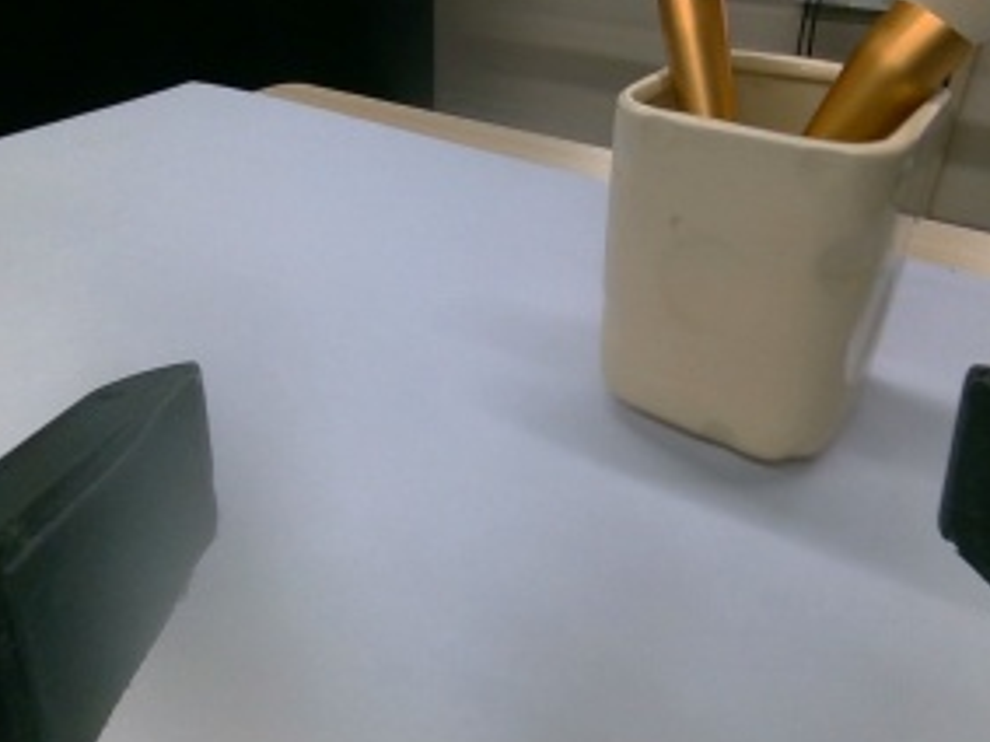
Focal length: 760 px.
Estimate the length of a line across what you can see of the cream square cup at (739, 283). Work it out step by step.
Physical size ≈ 12.9 cm
Edge pixels: (700, 435), (797, 59)
Size in pixels = √((797 − 700)² + (435 − 59)²) = 388 px
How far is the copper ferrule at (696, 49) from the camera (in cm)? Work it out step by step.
Physical size ≈ 1.9 cm
Edge pixels: (668, 53), (731, 45)
Size in pixels = √((731 − 668)² + (53 − 45)²) = 64 px
Distance = focal length × physical size ÷ size in pixels = 760 × 1.9 ÷ 64 = 22.6 cm
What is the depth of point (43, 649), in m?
0.059
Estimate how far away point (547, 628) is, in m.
0.198
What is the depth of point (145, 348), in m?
0.311
